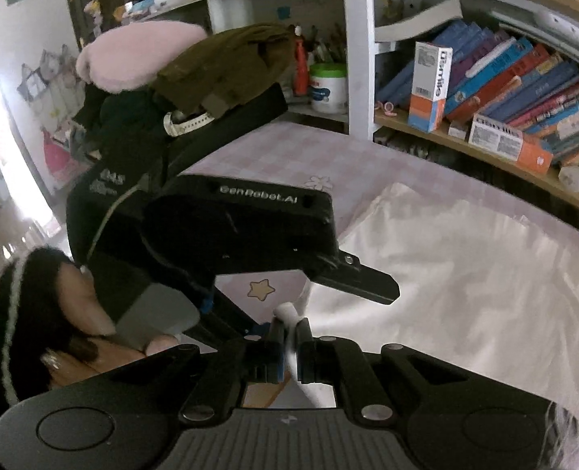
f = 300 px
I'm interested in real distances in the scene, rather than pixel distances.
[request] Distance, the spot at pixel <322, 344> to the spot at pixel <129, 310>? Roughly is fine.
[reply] approximately 0.09 meters
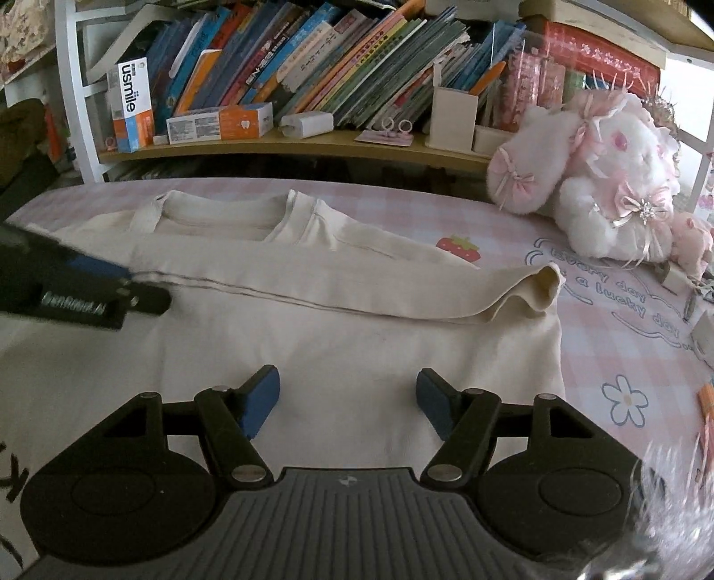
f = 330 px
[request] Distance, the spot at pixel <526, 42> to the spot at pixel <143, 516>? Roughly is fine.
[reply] approximately 0.48 meters
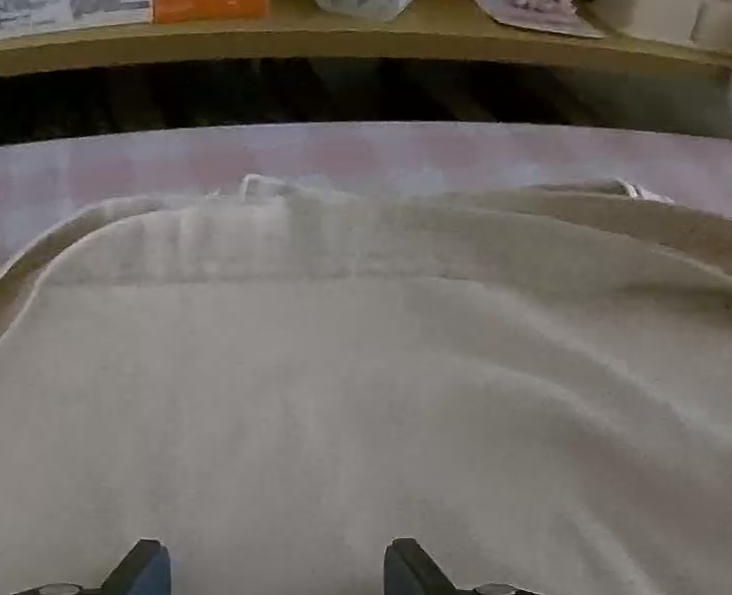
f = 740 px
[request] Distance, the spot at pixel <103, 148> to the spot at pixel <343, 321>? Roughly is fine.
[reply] approximately 0.15 meters
